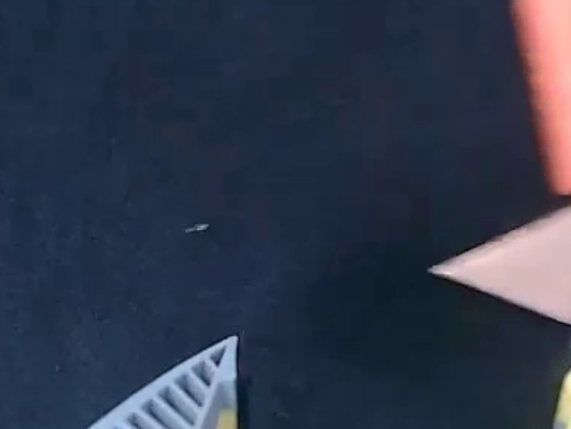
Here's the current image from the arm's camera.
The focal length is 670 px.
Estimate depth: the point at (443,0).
~163 mm

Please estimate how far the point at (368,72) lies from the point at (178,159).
~50 mm

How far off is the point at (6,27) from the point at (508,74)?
~120 mm

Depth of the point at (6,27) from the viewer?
~161 mm

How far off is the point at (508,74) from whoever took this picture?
~164 mm

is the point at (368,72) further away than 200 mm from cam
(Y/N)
N

